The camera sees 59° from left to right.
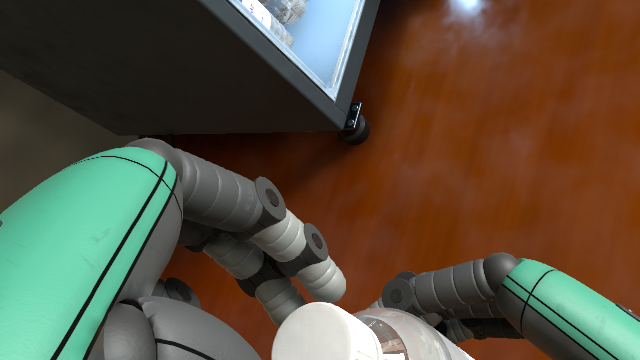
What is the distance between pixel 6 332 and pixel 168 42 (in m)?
0.369

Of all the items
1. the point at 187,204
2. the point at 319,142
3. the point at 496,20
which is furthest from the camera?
the point at 319,142

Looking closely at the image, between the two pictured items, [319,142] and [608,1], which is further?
[319,142]

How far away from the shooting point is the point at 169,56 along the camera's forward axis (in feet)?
1.444

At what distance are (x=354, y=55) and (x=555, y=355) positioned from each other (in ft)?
1.113

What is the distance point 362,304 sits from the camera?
44.3 cm

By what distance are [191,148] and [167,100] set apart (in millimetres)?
127

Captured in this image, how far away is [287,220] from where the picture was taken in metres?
0.182

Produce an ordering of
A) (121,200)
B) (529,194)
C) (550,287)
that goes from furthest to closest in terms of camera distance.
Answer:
(529,194), (550,287), (121,200)

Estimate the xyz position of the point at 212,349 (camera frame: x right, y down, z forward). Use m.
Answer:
(-0.019, 0.030, 0.099)

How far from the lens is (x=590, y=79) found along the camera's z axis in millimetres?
414

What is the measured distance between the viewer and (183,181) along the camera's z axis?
144 millimetres

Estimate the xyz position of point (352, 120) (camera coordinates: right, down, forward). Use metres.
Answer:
(0.028, -0.051, 0.483)

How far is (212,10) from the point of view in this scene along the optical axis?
0.364 metres

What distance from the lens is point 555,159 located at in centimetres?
40.4

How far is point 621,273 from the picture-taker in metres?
0.351

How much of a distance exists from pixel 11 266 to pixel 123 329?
0.020 metres

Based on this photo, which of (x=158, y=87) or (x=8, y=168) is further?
(x=8, y=168)

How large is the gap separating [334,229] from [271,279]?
0.951 feet

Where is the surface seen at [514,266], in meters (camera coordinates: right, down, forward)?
(0.078, 0.035, 0.227)

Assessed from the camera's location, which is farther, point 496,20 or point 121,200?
point 496,20

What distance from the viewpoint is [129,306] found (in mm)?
99

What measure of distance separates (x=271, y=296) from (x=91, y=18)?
1.013ft
